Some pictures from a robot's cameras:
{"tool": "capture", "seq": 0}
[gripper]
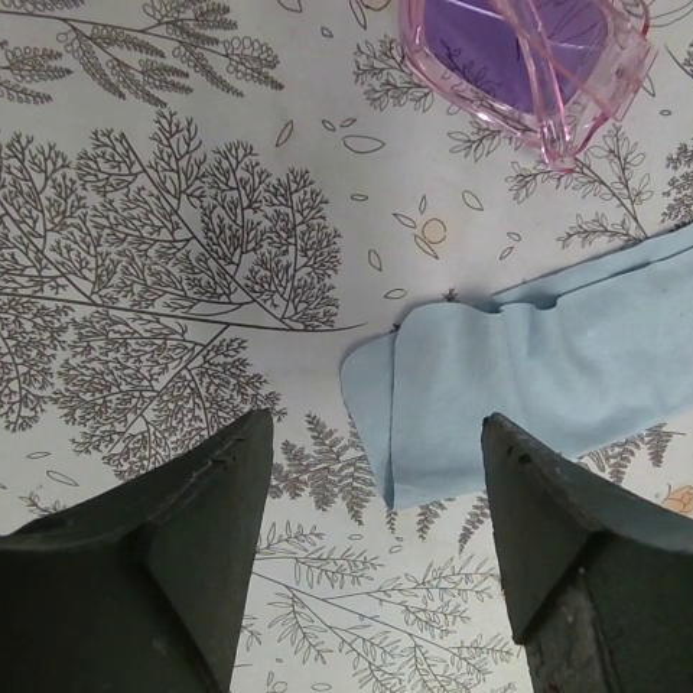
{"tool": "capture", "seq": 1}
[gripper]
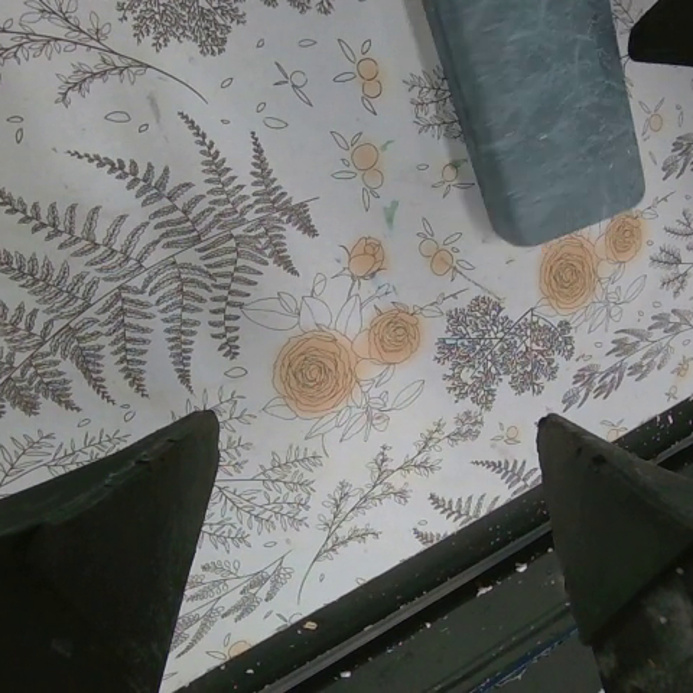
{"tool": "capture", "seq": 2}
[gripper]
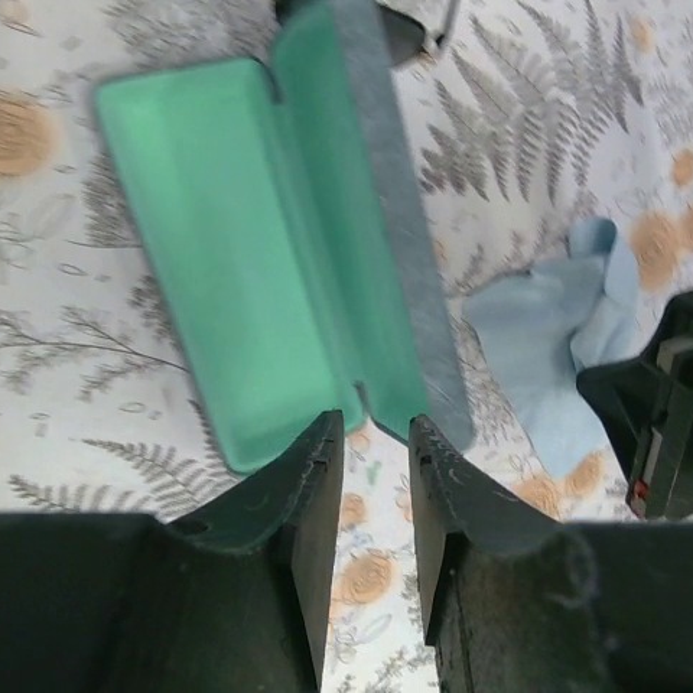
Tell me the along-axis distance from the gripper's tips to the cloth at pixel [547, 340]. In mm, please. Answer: 129 mm
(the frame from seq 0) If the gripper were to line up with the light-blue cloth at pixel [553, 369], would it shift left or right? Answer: right
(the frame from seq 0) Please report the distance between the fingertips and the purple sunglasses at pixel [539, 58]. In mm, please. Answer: 110 mm
